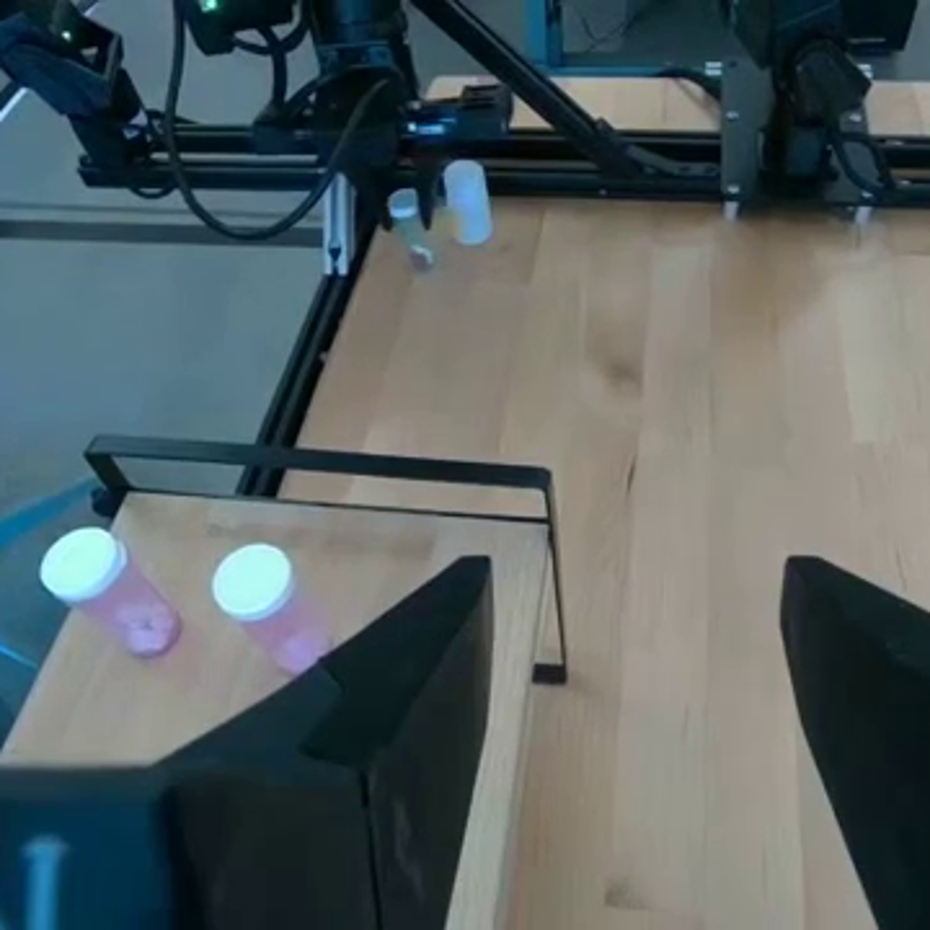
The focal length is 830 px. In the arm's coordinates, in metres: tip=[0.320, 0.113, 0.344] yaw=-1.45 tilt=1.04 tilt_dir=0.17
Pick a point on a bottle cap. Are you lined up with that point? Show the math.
Bottle cap: at (254, 582)
Spot straight below the gripper: below the picture
Gap right in the picture ≈ -0.124 m
Gap up in the picture ≈ 0.089 m
Picture right, in the arm's axes = (cos(yaw), sin(yaw)) = (cos(-1.45), sin(-1.45)) = (0.121, -0.993)
Picture up, in the arm's axes = (-sin(yaw), cos(yaw)) = (0.993, 0.121)
Move = gap right × picture right + gap up × picture up = -0.124 × (0.121, -0.993) + 0.089 × (0.993, 0.121) = (0.073, 0.134) m
Target = tip + move = (0.320, 0.113) + (0.073, 0.134) = (0.393, 0.247) m
Length of the move = √(0.073² + 0.134²) = 0.153 m
Lined up (within 0.02 m)? 0.153 ≥ 0.02, so no
